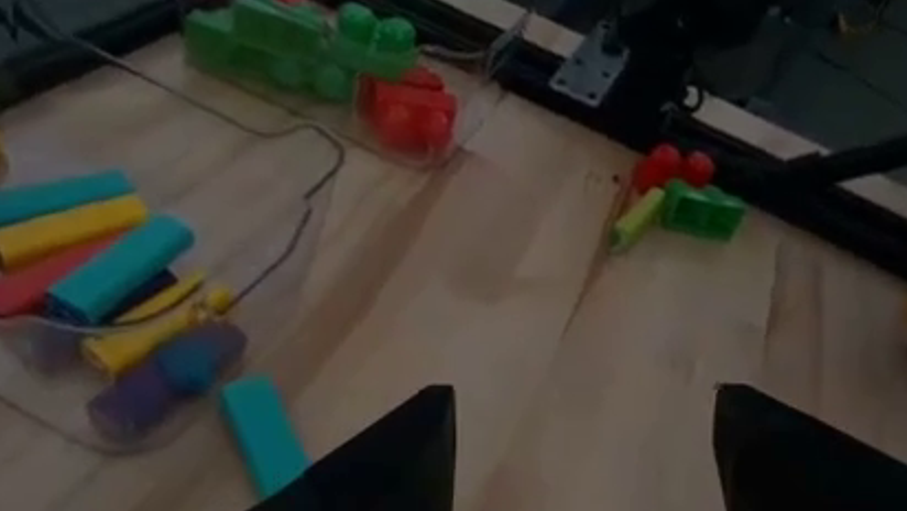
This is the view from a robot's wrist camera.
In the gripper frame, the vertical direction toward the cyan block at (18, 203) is down.
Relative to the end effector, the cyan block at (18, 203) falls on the left.
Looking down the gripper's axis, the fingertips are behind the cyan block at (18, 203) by 282 mm.
